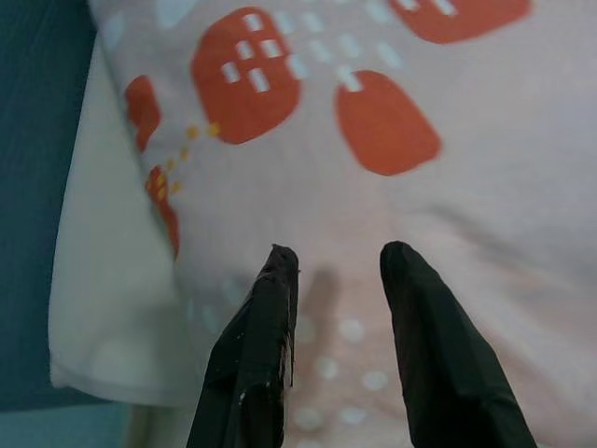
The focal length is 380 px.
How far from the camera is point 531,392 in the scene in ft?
0.480

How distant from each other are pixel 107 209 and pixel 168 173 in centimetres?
14.7

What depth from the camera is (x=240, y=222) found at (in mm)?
178

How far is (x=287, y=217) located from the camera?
168mm

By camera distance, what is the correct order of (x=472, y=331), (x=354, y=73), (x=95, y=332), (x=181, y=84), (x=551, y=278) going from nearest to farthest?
(x=472, y=331) → (x=551, y=278) → (x=354, y=73) → (x=181, y=84) → (x=95, y=332)

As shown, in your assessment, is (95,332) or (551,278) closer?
(551,278)

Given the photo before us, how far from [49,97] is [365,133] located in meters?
0.329

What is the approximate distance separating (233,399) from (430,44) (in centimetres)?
16.7

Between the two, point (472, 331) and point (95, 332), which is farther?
point (95, 332)

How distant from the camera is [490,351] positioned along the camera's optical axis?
2.69 inches

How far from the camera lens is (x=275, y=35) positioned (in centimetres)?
19.3

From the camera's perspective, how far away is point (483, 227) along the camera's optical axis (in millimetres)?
148

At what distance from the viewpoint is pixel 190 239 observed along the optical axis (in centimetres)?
19.6

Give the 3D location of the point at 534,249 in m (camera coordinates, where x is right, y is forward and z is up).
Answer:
(0.090, 0.145, -0.011)

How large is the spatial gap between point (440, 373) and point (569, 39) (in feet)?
0.551

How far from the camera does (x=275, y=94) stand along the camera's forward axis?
0.600 feet

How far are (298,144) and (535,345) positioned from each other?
0.126 m

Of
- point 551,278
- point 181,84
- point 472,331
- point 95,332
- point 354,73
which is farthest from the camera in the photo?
point 95,332

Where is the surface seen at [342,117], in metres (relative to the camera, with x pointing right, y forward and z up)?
(0.019, 0.168, 0.046)

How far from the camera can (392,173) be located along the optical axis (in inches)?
6.15

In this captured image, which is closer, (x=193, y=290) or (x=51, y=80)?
(x=193, y=290)

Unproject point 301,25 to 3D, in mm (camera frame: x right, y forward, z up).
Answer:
(0, 189, 98)
